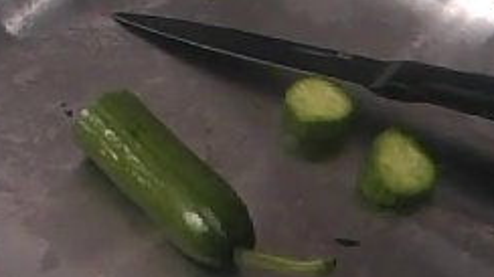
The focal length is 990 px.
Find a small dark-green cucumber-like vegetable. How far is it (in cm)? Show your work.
Pixel: (181, 193)
Endpoints: (168, 235), (218, 175)
Apparent size = sqrt((218 - 168)**2 + (235 - 175)**2) = 78 px
Real size ~ 2.5 cm
Depth = focal length * real size / apparent size = 990 * 2.5 / 78 = 31.7 cm
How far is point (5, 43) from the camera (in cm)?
38.7
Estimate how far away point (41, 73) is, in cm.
38.0
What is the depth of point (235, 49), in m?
0.388
